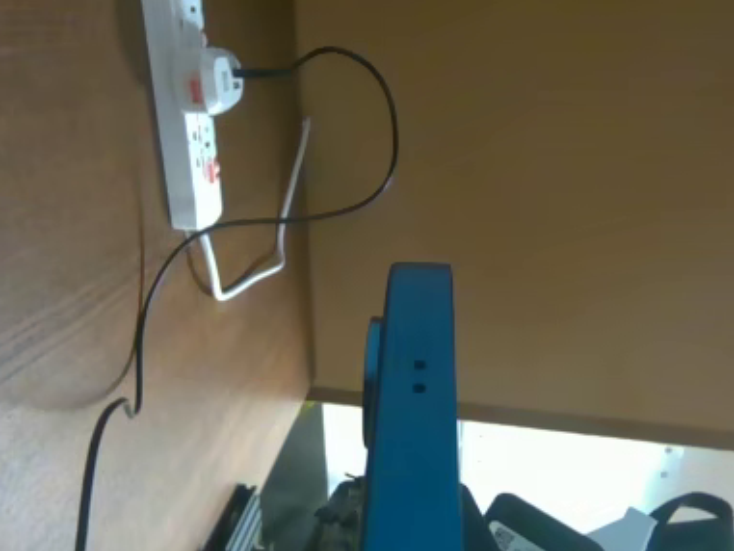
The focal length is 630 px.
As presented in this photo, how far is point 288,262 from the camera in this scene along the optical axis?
886 millimetres

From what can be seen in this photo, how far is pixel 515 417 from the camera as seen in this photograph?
38.95 inches

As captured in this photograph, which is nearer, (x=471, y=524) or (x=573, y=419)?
(x=471, y=524)

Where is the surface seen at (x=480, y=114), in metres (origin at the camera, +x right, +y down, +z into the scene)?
(0.154, -0.216, 0.841)

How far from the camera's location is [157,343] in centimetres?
54.4

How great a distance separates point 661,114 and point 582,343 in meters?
0.34

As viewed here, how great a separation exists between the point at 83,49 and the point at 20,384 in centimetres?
22.1

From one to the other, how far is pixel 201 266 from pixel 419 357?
0.55 metres

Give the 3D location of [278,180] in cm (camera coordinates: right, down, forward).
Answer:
(-11.3, -12.2, 82.4)

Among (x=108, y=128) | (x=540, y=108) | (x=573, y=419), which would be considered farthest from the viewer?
(x=573, y=419)

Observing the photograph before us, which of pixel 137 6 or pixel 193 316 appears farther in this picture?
pixel 193 316

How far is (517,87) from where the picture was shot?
2.685ft

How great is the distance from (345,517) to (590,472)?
2914 millimetres

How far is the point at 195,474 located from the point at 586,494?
8.263 ft

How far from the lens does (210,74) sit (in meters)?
0.49

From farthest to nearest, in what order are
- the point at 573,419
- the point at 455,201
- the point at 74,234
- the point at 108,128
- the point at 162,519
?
the point at 573,419 > the point at 455,201 > the point at 162,519 > the point at 108,128 > the point at 74,234

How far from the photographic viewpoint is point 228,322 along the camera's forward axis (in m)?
0.69

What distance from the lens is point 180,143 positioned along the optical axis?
1.743ft

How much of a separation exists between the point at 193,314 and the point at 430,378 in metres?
0.54

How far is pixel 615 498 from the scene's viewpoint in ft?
8.87

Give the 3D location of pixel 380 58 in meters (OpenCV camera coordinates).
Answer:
(0.019, -0.291, 0.852)

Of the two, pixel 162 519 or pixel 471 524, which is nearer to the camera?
pixel 471 524

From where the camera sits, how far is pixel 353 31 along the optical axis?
849 millimetres
